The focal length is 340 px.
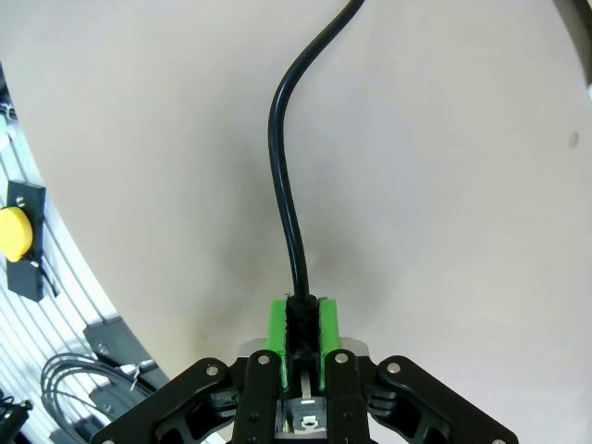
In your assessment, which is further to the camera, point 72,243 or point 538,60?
point 72,243

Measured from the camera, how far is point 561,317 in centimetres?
22.4

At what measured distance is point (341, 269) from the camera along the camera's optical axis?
201 mm

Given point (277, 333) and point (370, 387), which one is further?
point (277, 333)

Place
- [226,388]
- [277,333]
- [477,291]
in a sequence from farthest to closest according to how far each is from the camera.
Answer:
[477,291]
[277,333]
[226,388]

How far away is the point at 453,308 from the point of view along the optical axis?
8.34 inches

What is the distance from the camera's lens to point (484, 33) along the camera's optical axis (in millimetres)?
170

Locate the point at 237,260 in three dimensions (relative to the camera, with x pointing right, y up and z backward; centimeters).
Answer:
(-3.5, -1.8, -19.6)

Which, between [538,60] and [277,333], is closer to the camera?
[277,333]

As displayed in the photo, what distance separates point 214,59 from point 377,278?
0.537ft

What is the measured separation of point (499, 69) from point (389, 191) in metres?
0.117

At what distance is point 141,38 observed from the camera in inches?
6.42

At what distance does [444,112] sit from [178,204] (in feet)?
0.554

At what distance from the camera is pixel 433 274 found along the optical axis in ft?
0.673

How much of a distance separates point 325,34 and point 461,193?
0.412ft

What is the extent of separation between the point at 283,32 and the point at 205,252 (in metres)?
0.136

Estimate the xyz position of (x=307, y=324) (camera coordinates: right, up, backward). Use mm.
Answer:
(4, -38, -131)

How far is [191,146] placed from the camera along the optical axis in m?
0.180

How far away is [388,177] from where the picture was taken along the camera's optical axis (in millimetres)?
189

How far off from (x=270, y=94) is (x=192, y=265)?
0.361 ft

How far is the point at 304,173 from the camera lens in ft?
0.613

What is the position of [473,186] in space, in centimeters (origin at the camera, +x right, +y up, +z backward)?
(11.3, 2.8, -19.3)

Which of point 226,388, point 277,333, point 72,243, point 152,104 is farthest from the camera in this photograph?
point 72,243
